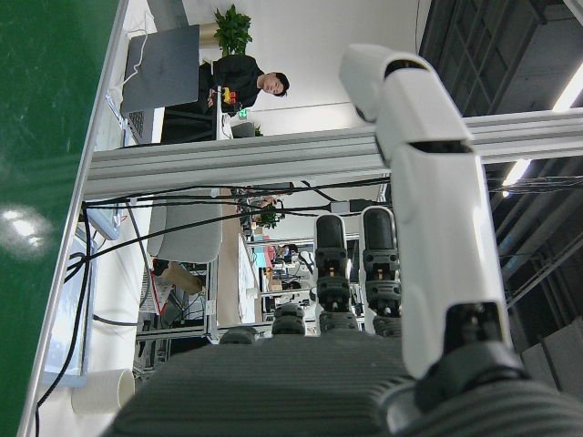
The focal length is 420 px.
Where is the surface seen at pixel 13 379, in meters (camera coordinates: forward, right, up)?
(0.253, -0.169, -0.095)

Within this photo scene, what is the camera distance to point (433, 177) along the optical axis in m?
0.094

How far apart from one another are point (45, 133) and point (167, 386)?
28.7 centimetres

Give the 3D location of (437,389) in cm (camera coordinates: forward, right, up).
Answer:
(8.2, 2.8, -3.3)

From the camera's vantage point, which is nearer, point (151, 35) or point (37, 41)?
point (37, 41)

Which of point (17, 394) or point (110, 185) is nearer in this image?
point (17, 394)

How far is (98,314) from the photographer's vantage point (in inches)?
37.06

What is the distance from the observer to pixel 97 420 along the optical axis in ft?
2.917

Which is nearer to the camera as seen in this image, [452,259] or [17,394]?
[452,259]

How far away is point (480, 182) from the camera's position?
0.093 meters

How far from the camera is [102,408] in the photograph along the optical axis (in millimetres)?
815

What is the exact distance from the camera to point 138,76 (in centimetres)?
119.8

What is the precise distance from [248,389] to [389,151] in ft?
0.216

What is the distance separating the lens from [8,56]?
0.900 ft

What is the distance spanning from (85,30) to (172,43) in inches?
36.99

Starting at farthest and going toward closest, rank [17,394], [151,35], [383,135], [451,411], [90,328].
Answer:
[151,35] → [90,328] → [17,394] → [383,135] → [451,411]

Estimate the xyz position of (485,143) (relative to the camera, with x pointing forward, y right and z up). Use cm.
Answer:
(54.1, 24.7, 10.0)

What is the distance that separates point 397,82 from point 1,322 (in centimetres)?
26.1

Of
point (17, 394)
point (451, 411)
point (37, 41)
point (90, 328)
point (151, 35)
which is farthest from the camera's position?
point (151, 35)

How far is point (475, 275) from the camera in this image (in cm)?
8.5

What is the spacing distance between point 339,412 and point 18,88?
1.008ft

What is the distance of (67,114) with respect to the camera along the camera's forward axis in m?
0.349

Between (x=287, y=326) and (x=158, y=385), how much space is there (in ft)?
0.407
